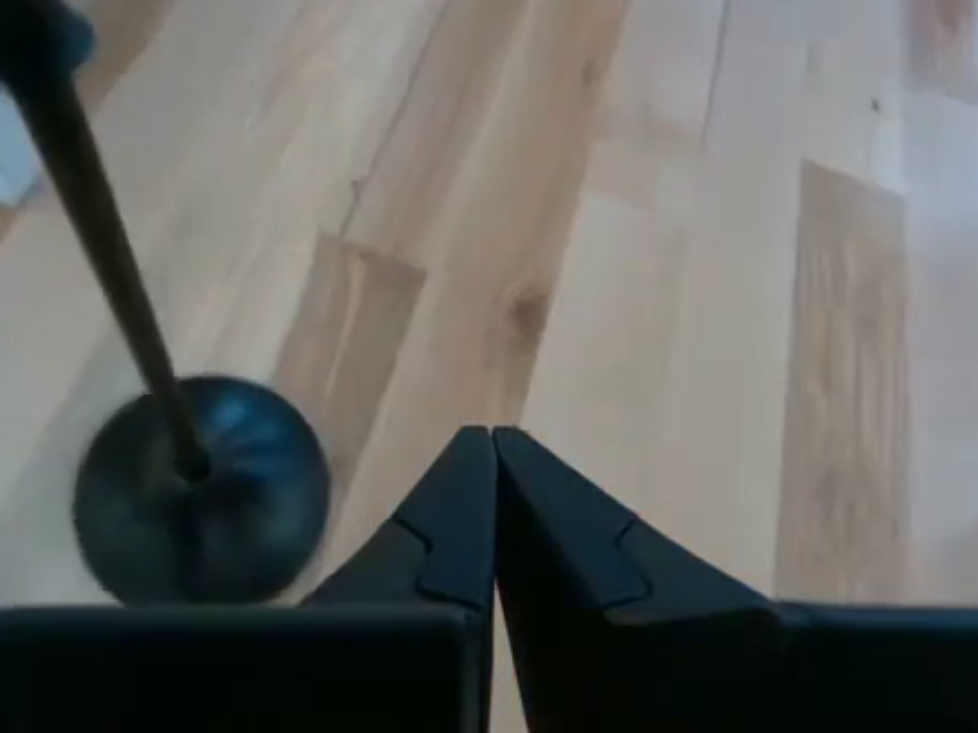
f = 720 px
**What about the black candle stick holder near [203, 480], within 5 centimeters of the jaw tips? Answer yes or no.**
No.

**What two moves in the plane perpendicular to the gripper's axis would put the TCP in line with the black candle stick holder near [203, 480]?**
6.8 centimeters left and 4.2 centimeters down.

